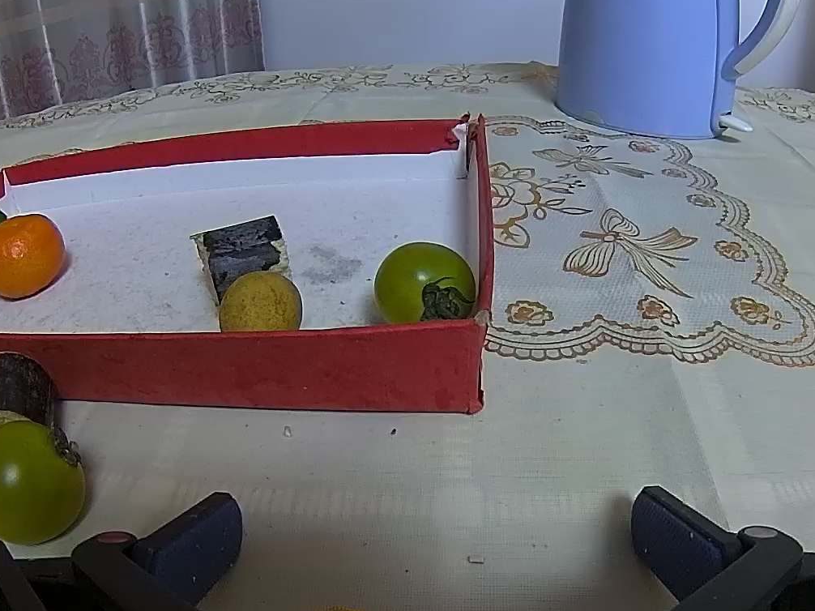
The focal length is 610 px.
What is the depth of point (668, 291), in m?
0.242
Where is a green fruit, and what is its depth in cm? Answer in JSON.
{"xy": [424, 284], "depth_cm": 19.6}
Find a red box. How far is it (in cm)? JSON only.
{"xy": [160, 373], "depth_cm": 17.6}
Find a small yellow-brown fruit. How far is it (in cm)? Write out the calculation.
Location: (260, 304)
Edge pixels: (220, 303), (301, 300)
Size in the image = sqrt((301 - 220)**2 + (303 - 300)**2) = 81 px
Physical size ~ 2.8 cm
Depth = focal length * physical size / size in the image = 610 * 2.8 / 81 = 21.1 cm
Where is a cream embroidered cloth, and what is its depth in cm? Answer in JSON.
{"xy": [727, 382], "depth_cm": 19.6}
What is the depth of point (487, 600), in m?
0.135
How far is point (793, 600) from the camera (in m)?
0.076
